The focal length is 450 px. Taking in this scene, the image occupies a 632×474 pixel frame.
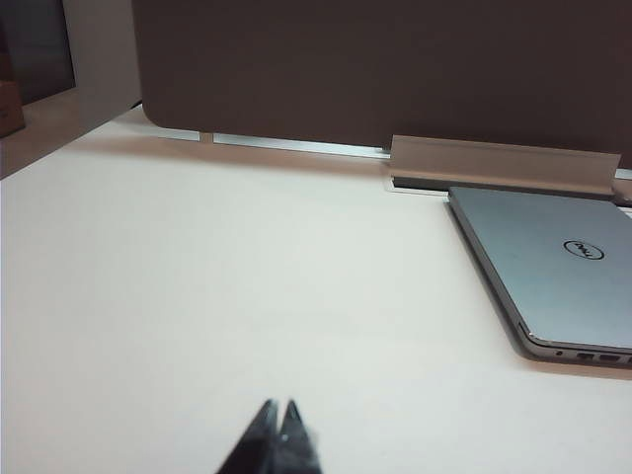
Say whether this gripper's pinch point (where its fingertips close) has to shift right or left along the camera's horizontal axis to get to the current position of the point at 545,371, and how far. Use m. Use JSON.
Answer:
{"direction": "right", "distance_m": 0.179}

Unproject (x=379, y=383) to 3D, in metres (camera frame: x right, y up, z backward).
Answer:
(0.040, -0.105, -0.324)

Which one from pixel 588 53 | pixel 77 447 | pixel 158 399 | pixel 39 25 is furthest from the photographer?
pixel 39 25

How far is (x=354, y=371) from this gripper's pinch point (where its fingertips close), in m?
0.247

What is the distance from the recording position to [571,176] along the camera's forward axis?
762 millimetres

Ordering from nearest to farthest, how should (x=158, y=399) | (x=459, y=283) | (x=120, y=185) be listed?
1. (x=158, y=399)
2. (x=459, y=283)
3. (x=120, y=185)

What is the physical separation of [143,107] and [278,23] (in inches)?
11.19

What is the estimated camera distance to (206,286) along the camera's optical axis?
41.6cm

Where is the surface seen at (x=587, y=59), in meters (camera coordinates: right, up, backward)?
(0.409, 0.278, -0.701)

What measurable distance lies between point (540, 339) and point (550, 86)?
534mm

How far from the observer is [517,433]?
0.964 feet

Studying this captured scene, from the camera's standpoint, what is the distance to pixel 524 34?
69.0cm

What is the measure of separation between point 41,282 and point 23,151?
121.03 inches

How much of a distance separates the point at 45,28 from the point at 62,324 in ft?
14.880

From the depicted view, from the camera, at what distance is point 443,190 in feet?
2.276

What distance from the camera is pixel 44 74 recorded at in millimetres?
3967

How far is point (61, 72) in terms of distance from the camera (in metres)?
4.074

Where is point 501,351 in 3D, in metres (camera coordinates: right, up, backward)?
(0.143, -0.091, -0.365)

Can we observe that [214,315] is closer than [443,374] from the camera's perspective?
No

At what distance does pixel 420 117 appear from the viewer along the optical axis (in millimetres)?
767

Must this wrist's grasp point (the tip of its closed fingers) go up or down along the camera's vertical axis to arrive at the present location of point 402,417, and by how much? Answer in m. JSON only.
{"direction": "down", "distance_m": 0.081}

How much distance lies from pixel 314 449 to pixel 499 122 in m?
0.659

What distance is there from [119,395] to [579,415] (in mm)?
312

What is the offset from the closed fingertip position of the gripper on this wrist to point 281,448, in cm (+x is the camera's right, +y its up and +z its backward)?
(-1.6, -8.9, -17.7)

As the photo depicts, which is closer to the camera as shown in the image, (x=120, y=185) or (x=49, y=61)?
(x=120, y=185)

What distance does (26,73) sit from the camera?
3838mm

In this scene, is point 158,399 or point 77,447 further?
point 158,399
